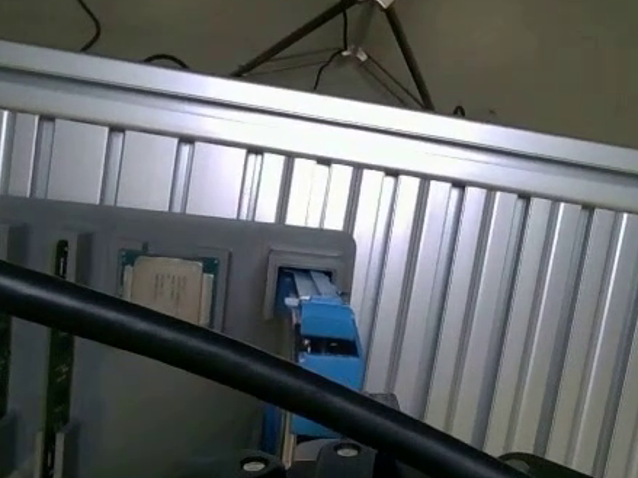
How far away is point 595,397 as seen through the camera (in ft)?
1.14

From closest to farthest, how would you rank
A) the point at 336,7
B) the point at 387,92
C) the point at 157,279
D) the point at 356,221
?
the point at 157,279 < the point at 356,221 < the point at 336,7 < the point at 387,92

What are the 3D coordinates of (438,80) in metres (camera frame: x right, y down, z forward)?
(0.247, -0.328, 1.195)

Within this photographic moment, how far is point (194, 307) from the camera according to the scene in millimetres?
313

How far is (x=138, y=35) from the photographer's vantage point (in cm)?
113.3

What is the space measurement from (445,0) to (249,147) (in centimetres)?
101.8

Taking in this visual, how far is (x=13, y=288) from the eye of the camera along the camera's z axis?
0.08 m

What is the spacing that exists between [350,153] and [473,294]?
0.365 ft

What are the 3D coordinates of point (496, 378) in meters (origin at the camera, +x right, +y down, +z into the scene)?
(0.108, 0.085, 0.344)

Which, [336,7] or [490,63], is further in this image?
[490,63]

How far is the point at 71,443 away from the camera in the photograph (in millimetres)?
315

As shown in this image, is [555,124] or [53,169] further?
[555,124]

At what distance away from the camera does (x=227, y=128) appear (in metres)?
0.33

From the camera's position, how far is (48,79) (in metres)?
0.32

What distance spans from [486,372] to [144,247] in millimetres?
214

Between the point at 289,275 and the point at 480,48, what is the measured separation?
1058 mm

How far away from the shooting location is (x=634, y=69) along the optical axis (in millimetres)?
1219

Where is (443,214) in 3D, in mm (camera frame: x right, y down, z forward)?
(74, -14, 337)

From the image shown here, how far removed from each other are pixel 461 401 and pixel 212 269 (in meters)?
0.17

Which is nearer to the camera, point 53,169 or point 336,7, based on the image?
point 53,169

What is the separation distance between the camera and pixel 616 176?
1.123 ft

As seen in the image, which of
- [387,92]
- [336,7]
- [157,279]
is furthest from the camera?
[387,92]

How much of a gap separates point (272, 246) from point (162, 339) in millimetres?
243
